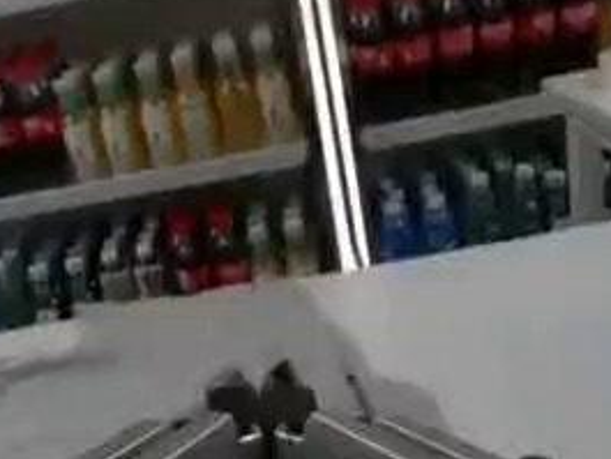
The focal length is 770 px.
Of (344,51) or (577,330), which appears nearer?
(577,330)

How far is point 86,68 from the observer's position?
1415 mm

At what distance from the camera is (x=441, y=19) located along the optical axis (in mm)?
1352

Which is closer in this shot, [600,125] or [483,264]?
[483,264]

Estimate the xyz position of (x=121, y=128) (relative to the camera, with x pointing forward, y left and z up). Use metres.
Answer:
(1.370, 0.337, 0.184)

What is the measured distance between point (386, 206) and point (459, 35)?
325 millimetres

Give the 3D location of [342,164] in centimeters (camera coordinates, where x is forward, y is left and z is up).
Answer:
(129.8, -5.9, 10.8)

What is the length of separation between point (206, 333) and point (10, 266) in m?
1.01

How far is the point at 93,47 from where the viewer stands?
1.65m

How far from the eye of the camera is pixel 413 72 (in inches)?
54.37

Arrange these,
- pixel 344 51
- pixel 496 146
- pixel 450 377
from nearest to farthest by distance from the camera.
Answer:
pixel 450 377
pixel 344 51
pixel 496 146

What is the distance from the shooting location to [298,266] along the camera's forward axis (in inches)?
57.02

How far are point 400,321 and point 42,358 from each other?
280 millimetres

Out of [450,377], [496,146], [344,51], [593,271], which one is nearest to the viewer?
[450,377]

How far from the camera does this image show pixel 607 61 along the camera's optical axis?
1.12 metres

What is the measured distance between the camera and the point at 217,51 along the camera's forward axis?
4.428 ft

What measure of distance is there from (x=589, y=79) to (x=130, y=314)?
823 millimetres

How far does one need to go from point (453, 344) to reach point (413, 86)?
944mm

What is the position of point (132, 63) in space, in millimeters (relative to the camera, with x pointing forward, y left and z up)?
(1404, 324, 308)

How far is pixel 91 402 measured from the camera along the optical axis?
516 mm

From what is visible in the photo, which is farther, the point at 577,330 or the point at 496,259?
the point at 496,259

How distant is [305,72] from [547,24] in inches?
17.16

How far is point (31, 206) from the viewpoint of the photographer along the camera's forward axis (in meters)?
1.38
